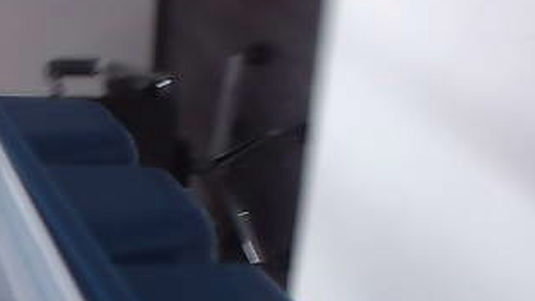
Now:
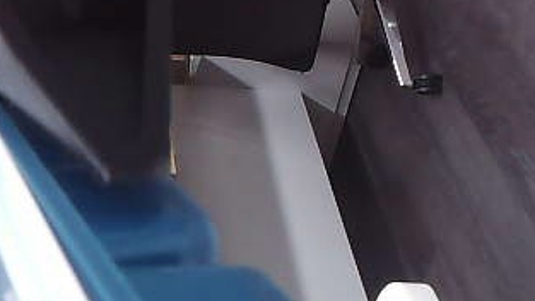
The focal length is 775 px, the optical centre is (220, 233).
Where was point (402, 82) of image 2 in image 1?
[258, 259]
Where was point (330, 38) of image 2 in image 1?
hidden
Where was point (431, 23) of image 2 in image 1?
[273, 207]
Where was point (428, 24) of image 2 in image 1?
[270, 208]
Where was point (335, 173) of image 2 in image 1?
out of view
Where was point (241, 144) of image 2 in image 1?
out of view
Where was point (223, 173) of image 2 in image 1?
out of view
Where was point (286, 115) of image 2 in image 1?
out of view
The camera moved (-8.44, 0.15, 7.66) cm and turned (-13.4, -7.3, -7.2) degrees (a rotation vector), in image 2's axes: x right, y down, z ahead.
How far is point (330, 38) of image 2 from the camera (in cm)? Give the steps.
Match in image 1: hidden, so can't triangulate
Depth ~ 244.9 cm
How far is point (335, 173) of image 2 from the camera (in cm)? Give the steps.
Match in image 1: out of view, so can't triangulate
Depth ~ 272.3 cm
